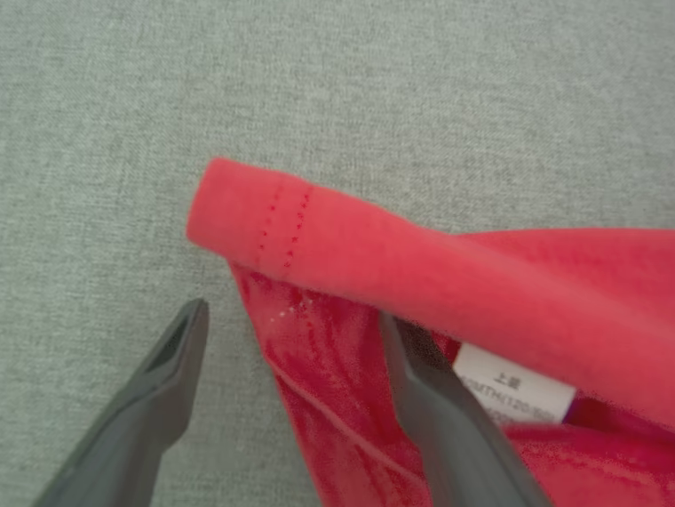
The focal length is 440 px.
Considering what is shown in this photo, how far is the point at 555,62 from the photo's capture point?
15.3 cm

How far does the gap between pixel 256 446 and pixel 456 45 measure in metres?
0.138

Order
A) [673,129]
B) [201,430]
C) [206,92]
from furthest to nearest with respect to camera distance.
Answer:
1. [673,129]
2. [206,92]
3. [201,430]

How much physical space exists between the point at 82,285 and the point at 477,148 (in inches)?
4.61

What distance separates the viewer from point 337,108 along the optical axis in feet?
0.437

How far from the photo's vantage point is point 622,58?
0.159 m

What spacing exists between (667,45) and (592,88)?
0.044 metres

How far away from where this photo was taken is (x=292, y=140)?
127 millimetres

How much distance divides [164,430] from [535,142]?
0.129 metres

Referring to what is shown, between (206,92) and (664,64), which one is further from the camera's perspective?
(664,64)

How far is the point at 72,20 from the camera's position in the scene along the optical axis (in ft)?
0.443

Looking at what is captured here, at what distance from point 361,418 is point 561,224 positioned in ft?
0.258

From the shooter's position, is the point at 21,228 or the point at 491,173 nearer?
the point at 21,228

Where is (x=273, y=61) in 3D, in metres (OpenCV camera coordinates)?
(-0.020, -0.060, 0.137)

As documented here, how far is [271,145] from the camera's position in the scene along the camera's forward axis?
125mm

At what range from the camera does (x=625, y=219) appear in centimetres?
13.3

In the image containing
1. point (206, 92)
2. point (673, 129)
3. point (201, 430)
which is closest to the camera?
point (201, 430)

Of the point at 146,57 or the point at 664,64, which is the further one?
the point at 664,64

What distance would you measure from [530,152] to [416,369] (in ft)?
0.283

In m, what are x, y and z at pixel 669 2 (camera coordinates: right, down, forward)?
(0.129, -0.098, 0.178)

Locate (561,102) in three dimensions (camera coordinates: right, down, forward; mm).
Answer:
(71, -48, 147)

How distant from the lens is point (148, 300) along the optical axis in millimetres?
106

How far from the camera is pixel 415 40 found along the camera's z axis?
0.149 m
